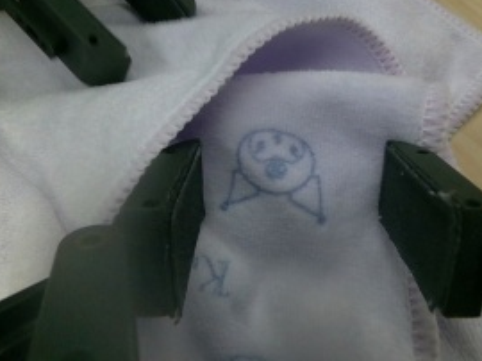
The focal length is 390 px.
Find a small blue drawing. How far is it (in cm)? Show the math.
Location: (275, 172)
Edge pixels: (237, 168), (319, 179)
Size in pixels = sqrt((319 - 237)^2 + (179 - 168)^2) = 83 px
True size: about 2.0 cm
Distance from the camera = focal length * true size / size in pixels = 390 * 2.0 / 83 = 9.4 cm
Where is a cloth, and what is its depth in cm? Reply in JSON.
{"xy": [307, 272], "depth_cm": 9.2}
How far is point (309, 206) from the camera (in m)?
0.092
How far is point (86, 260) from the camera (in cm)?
6.0
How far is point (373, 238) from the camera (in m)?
0.092
